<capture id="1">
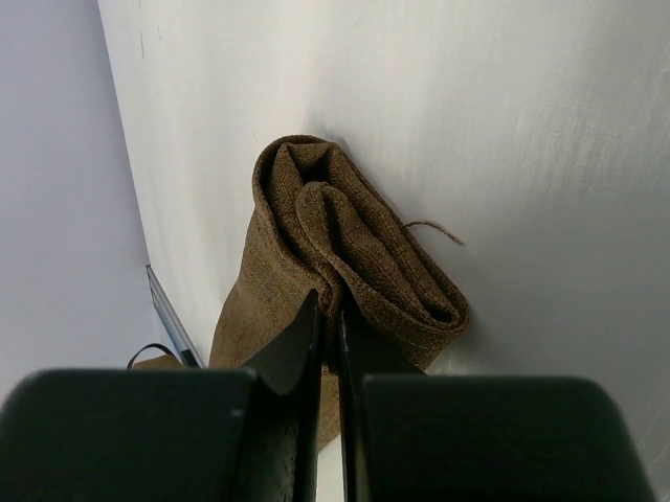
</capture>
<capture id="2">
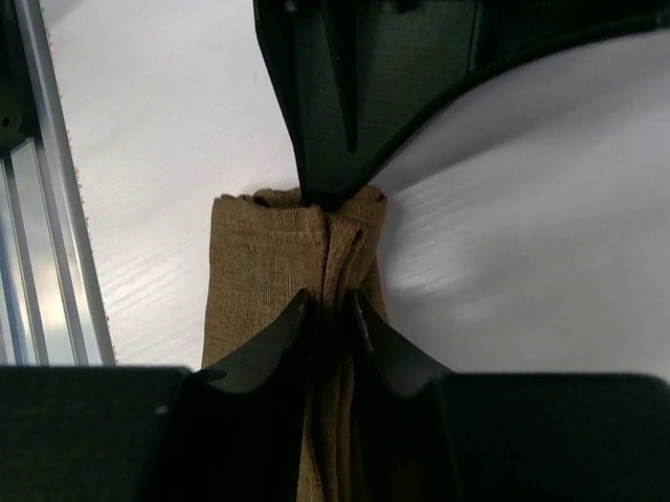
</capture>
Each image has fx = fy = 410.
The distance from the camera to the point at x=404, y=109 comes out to 118 mm.
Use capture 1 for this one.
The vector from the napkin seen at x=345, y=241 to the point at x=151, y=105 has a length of 323 mm.
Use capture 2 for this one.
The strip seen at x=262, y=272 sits 169 mm from the camera.
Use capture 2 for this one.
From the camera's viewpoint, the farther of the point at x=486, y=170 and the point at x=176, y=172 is the point at x=176, y=172.
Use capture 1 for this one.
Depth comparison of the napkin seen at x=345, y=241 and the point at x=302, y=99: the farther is the point at x=302, y=99.
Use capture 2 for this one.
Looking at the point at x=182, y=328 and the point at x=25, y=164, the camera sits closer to the point at x=182, y=328.
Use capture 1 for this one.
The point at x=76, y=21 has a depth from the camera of 491 mm.
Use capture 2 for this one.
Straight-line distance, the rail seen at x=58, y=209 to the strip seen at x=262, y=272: 160 mm.
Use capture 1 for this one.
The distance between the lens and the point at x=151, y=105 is 367 mm.
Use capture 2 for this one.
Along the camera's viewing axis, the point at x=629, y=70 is 146 mm out.
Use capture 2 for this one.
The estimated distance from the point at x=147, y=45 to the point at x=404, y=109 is 188 mm.
